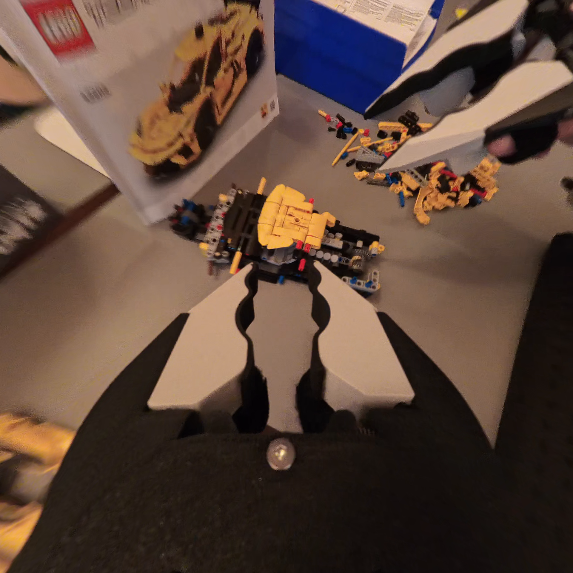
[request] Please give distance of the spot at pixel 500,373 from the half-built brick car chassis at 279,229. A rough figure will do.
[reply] 0.30 metres.
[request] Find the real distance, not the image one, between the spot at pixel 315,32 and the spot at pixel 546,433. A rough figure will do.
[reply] 0.55 metres.
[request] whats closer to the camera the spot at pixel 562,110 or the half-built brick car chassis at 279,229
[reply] The spot at pixel 562,110.
